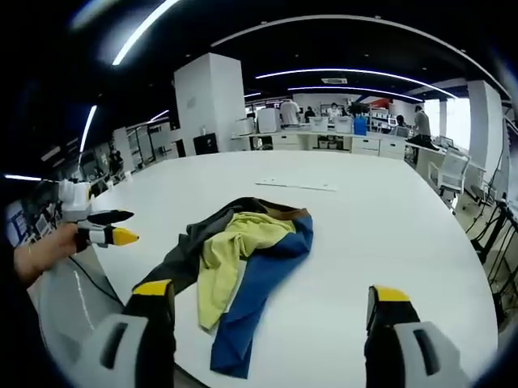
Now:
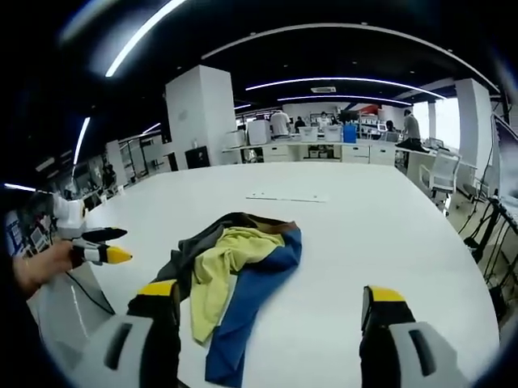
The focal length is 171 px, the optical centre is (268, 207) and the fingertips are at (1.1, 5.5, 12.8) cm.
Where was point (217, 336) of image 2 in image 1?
[224, 323]
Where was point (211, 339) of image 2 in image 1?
[218, 327]
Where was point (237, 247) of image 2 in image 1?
[247, 232]
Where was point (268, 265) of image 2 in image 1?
[278, 251]
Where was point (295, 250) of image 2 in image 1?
[306, 237]
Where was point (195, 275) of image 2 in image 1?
[203, 259]
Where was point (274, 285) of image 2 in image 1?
[284, 272]
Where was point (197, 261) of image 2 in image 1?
[206, 245]
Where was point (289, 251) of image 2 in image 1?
[300, 238]
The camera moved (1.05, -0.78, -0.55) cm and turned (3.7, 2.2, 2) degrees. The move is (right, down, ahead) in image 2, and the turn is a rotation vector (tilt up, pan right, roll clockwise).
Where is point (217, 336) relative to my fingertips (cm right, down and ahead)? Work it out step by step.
Match in image 1: (224, 323)
Lens distortion: too large to triangulate
Depth ≈ 17.0 cm
Right of the camera ≈ -6.7 cm
Down from the camera ≈ 17.1 cm
From the fingertips = (right, down, depth) - fingertips = (-6.7, 17.1, 17.0) - (1.1, 5.5, 12.8) = (-7.8, 11.6, 4.2) cm
Between the fingers? no
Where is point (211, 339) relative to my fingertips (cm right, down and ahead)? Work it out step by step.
Match in image 1: (218, 327)
Lens distortion: too large to triangulate
Depth ≈ 17.7 cm
Right of the camera ≈ -8.0 cm
Down from the camera ≈ 18.7 cm
From the fingertips = (right, down, depth) - fingertips = (-8.0, 18.7, 17.7) - (1.1, 5.5, 12.8) = (-9.1, 13.2, 4.9) cm
Between the fingers? no
